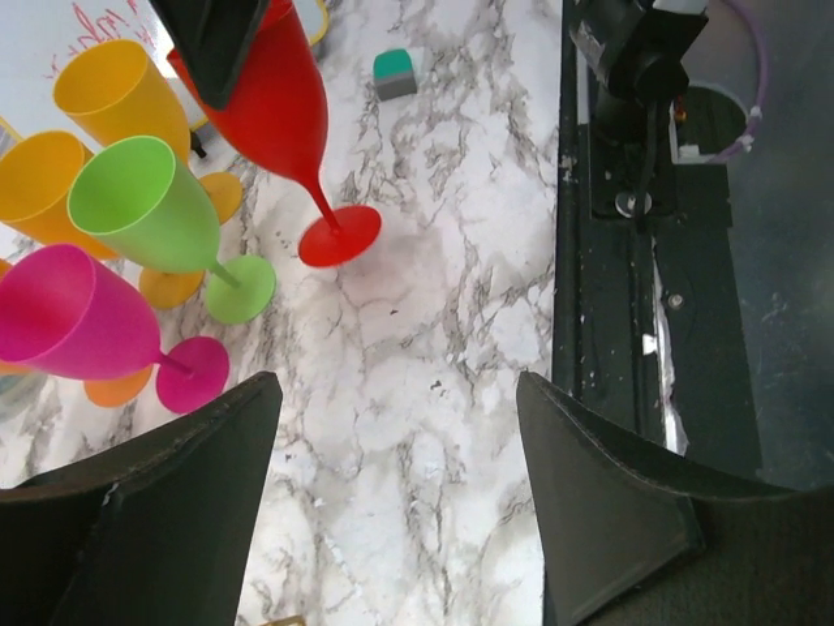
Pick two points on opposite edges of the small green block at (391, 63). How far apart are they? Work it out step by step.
Physical span ≈ 4.1 cm
Opposite edges: (373, 67), (410, 59)
Span in pixels = √((410 - 373)² + (67 - 59)²) = 38 px
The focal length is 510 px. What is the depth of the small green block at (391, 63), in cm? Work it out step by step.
Depth = focal length × physical span / span in pixels = 510 × 4.1 / 38 = 55.0 cm
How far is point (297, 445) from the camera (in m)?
0.430
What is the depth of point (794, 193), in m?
0.429
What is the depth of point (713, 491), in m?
0.065
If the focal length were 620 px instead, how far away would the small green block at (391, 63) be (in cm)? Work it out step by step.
Depth = focal length × physical span / span in pixels = 620 × 4.1 / 38 = 66.9 cm
